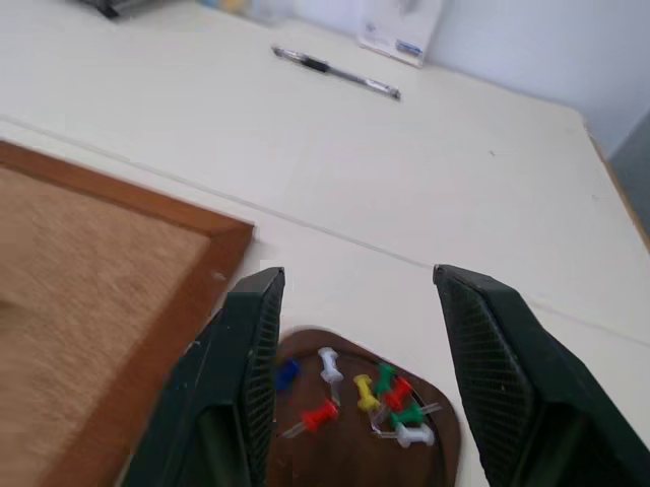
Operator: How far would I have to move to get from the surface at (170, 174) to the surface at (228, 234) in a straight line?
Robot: My estimate is 7.9cm.
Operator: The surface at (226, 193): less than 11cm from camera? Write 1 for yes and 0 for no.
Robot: 0
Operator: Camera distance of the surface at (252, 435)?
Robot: 6.5cm.
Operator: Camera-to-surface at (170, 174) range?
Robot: I'd estimate 26.5cm.
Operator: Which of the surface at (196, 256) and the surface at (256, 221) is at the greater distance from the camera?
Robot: Looks like the surface at (256, 221).
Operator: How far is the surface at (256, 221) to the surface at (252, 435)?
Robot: Roughly 19.4cm.
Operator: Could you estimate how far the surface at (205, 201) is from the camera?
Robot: 25.3cm or so.
